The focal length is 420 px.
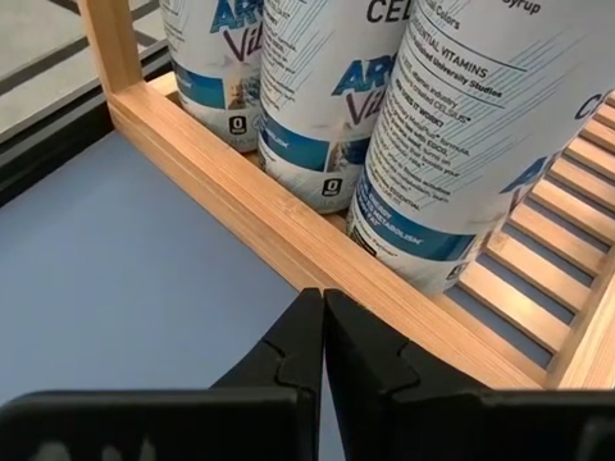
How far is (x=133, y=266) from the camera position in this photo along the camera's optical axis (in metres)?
0.183

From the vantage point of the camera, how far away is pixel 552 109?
0.343 feet

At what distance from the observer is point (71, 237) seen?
0.187m

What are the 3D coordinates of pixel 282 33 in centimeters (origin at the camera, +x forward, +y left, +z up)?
(13.5, 0.8, 6.4)

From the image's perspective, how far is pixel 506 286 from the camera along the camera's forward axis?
0.665ft

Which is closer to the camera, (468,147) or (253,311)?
(468,147)

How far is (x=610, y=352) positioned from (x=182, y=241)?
188mm

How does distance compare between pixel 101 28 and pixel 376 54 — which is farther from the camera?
pixel 101 28

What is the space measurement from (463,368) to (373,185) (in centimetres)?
7.3

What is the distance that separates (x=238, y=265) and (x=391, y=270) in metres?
0.069

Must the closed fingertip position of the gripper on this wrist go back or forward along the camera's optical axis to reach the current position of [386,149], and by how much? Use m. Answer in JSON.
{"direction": "forward", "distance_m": 0.032}

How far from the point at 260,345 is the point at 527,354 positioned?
158mm

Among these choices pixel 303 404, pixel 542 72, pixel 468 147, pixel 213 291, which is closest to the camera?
pixel 303 404

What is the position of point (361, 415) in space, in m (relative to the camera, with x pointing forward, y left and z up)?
(0.072, -0.009, -0.032)

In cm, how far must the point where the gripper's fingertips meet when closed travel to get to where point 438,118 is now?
6.1

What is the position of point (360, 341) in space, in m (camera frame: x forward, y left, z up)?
(0.074, -0.009, -0.020)

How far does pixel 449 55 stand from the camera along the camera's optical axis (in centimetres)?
10.5

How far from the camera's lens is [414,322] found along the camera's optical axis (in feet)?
0.516

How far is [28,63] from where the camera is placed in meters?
1.528

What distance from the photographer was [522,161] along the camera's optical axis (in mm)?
119

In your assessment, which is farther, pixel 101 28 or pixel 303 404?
pixel 101 28

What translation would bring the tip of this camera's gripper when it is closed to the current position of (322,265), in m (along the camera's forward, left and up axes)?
(0.057, -0.002, 0.006)

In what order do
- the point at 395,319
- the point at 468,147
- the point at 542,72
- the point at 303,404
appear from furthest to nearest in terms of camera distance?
the point at 395,319, the point at 468,147, the point at 542,72, the point at 303,404

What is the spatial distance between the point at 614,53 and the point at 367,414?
93mm

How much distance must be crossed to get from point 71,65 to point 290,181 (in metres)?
1.756

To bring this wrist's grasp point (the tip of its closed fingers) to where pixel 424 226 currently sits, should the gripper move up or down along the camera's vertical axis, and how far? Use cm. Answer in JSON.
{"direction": "up", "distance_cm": 2.1}

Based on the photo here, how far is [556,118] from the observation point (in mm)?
107
